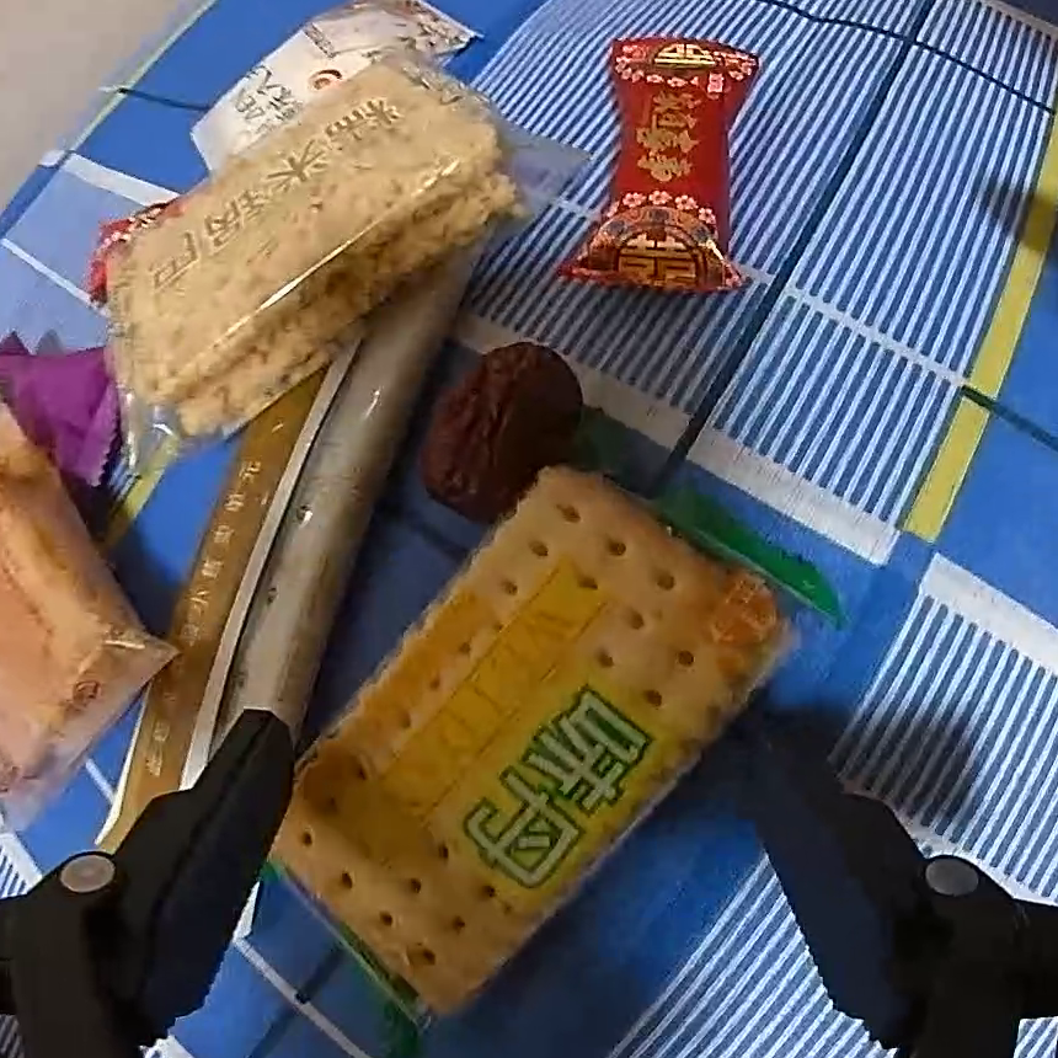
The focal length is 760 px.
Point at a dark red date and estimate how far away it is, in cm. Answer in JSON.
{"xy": [502, 426], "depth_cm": 13.0}
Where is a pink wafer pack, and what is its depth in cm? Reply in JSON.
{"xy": [16, 619], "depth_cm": 13.5}
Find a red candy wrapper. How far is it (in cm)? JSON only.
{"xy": [668, 163], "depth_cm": 14.1}
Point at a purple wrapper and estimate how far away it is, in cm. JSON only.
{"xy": [59, 395], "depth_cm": 16.6}
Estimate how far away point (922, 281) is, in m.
0.135
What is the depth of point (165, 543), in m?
0.166
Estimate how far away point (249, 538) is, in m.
0.147
